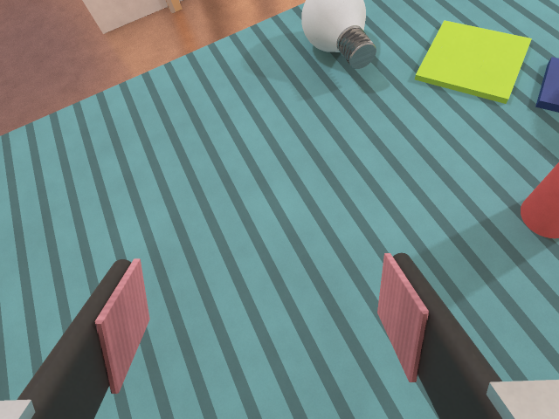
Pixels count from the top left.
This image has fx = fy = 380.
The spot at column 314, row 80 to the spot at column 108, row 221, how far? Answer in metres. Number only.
0.223
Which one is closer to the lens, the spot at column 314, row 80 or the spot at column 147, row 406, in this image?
spot at column 147, row 406
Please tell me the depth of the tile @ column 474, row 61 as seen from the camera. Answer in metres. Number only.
0.336
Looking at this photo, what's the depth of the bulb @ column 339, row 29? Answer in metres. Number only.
0.326
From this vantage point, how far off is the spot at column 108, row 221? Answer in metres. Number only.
0.314
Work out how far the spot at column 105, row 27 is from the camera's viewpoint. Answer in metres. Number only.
1.612
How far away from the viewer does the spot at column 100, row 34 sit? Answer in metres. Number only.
1.635
